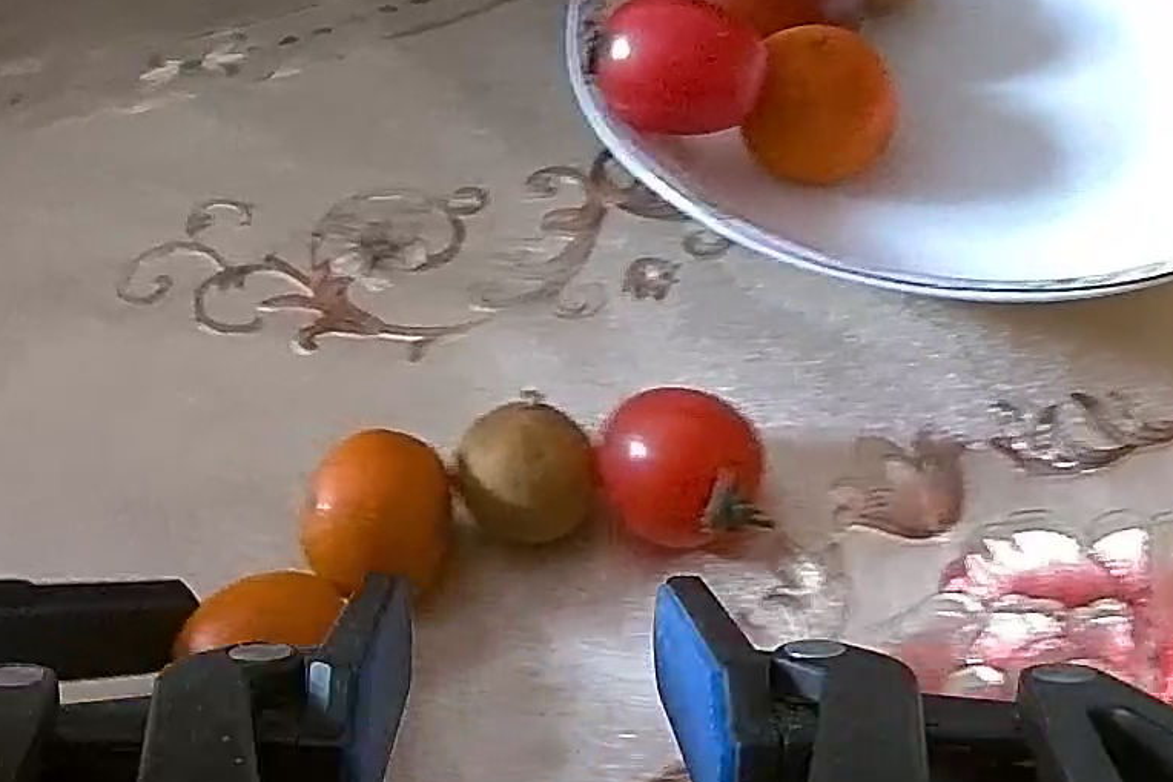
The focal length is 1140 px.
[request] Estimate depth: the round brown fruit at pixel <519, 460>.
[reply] 20.3 cm
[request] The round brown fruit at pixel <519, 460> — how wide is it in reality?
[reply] 2.5 cm
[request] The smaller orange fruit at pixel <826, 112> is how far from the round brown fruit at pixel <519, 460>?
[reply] 9.6 cm
